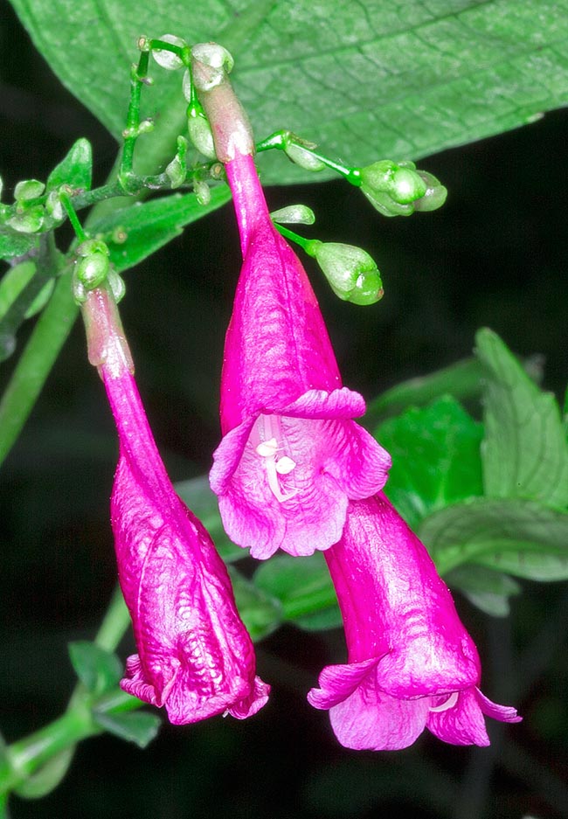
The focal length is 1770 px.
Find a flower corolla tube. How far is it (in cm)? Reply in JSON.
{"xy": [168, 565], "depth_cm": 15.5}
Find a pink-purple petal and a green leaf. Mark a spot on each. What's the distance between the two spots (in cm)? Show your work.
Pink-purple petal: pixel (377, 720), depth: about 16.3 cm
Green leaf: pixel (152, 225), depth: about 17.1 cm
Offset in the image plane: about 5.1 cm
Depth offset = 17.1 - 16.3 = 0.8 cm
Total distance = sqrt(offset in the image plane^2 + depth offset^2) = sqrt(5.1^2 + 0.8^2) = 5.2 cm
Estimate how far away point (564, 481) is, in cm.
20.0
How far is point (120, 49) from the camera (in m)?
0.191
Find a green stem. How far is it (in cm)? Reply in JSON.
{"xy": [132, 121], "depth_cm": 16.0}
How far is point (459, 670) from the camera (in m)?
0.154
